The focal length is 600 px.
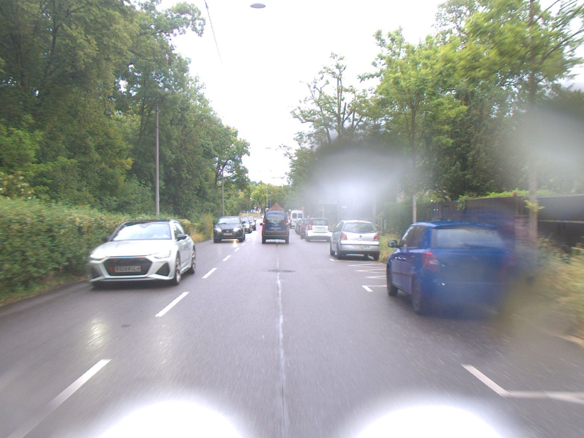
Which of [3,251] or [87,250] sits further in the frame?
[87,250]

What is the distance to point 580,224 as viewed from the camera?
1745cm

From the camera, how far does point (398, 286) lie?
11938 millimetres

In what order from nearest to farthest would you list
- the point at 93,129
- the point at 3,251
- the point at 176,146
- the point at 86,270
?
the point at 3,251, the point at 86,270, the point at 93,129, the point at 176,146

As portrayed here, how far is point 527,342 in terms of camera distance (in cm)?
766

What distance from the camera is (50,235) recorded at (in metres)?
13.2

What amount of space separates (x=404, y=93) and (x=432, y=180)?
13.2 metres

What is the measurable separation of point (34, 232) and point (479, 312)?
28.4ft

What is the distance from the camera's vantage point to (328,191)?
61339 mm

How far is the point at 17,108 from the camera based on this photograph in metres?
28.1

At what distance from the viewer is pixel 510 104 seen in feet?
118

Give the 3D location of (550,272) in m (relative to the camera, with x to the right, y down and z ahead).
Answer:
(4.94, 0.98, 11.54)

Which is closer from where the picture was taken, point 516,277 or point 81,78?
point 516,277

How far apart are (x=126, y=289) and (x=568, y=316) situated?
894cm

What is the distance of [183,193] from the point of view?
67.0 m

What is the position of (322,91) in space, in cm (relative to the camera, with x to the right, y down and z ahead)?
(256, -1027, 5089)

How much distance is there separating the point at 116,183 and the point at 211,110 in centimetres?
2269

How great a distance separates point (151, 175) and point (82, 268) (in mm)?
42145

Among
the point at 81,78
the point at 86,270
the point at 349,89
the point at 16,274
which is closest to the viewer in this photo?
the point at 16,274

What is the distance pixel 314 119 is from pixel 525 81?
130 feet

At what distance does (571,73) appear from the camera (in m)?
12.1

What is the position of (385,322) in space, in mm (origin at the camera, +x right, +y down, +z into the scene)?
(1398, 1468, 8982)
